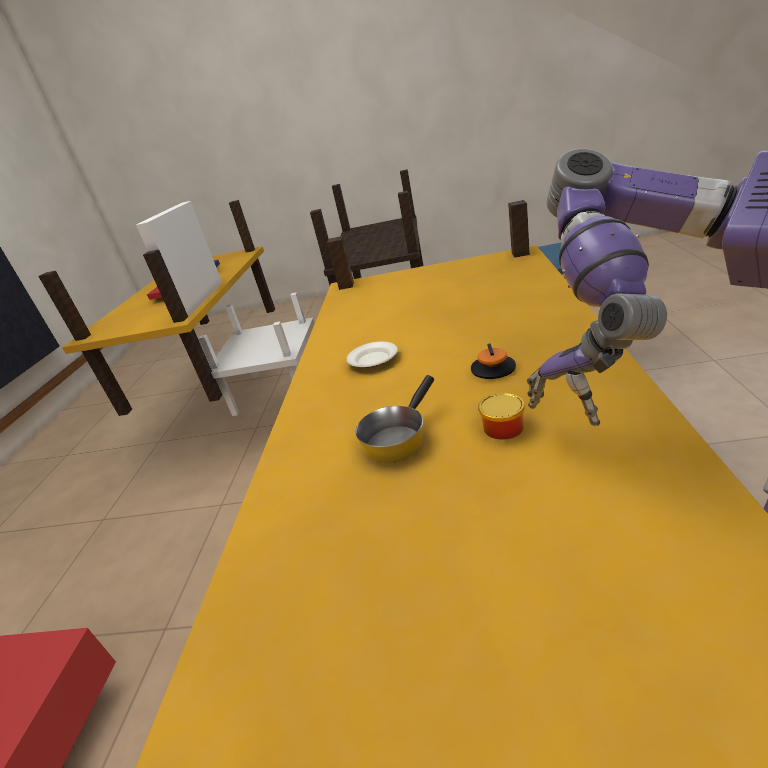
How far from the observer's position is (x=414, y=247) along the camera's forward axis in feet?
8.04

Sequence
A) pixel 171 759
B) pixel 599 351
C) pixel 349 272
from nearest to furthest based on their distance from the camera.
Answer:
pixel 171 759
pixel 599 351
pixel 349 272

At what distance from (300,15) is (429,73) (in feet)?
3.25

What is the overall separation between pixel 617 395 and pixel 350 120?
137.85 inches

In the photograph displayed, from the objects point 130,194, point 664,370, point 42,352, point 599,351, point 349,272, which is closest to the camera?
point 599,351

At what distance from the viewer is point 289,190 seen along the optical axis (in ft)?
13.24

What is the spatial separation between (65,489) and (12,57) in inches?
127.34

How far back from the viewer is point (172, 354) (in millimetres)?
3969

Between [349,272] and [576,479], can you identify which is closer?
[576,479]

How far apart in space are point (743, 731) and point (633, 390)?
65.4 centimetres

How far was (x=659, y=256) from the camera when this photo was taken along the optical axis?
12.038 feet

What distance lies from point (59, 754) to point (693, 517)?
64.14 inches

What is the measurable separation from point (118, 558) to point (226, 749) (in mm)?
1753

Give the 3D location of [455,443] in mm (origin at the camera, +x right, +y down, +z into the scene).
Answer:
(148, 123, 1003)

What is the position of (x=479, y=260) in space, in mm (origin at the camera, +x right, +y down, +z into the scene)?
(390, -504, 1980)

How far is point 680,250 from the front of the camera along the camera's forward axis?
368.7 centimetres

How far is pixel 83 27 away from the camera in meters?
3.52

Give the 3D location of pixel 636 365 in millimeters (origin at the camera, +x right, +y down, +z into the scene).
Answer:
(579, -42, 1112)

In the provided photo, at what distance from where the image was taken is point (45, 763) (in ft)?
4.06

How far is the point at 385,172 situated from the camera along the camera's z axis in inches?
154.94

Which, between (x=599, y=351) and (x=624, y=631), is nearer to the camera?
(x=624, y=631)

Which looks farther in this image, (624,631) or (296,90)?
(296,90)

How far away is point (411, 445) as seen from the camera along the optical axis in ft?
3.21
